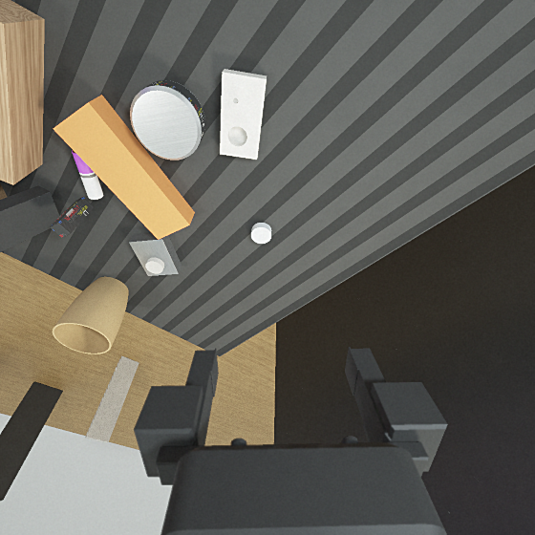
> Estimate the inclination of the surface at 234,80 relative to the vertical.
90 deg
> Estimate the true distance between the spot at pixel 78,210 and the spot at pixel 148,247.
11.3 centimetres
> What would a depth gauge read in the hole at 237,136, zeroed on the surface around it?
1.2 centimetres
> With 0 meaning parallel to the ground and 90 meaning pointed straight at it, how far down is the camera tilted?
47 deg
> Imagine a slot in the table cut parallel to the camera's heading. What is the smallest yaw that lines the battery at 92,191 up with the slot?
3 deg
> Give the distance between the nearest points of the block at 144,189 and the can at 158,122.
1.9 centimetres
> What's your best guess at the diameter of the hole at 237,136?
2.5 centimetres
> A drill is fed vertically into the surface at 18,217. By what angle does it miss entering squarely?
64 deg
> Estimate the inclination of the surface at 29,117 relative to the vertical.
0 deg
